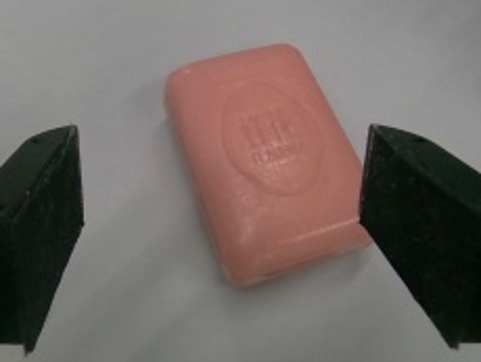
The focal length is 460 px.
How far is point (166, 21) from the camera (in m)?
0.208
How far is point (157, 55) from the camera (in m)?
0.198
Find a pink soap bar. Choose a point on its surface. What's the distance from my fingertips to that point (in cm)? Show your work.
Where the fingertips would meet: pixel (214, 160), depth ≈ 11.4 cm
Pink soap bar: pixel (272, 157), depth ≈ 14.4 cm
Ahead = object depth − fingertip depth = 14.4 − 11.4 = 3.0 cm
Right of the fingertips ≈ 2.1 cm
Down from the fingertips ≈ 0.1 cm
Distance = √(ahead² + right² + down²) = √(3.0² + 2.1² + 0.1²) = 3.7 cm
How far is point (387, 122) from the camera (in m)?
0.182
